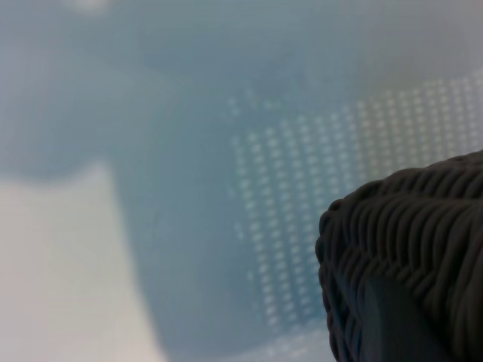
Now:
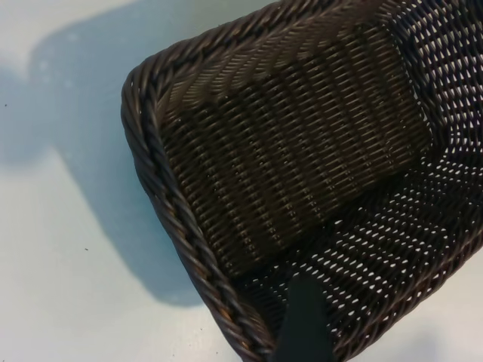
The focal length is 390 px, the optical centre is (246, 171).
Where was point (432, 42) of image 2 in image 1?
out of view
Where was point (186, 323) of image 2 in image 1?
out of view
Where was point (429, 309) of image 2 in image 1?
out of view
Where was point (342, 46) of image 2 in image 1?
out of view
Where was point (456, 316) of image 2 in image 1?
out of view
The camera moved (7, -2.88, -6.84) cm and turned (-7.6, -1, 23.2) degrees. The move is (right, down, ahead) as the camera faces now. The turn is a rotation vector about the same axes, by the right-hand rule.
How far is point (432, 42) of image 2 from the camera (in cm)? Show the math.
In image 1: out of view, so can't triangulate
Estimated depth ≈ 18.3 cm
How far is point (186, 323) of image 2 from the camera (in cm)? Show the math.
In image 1: out of view, so can't triangulate
Estimated depth ≈ 18.0 cm
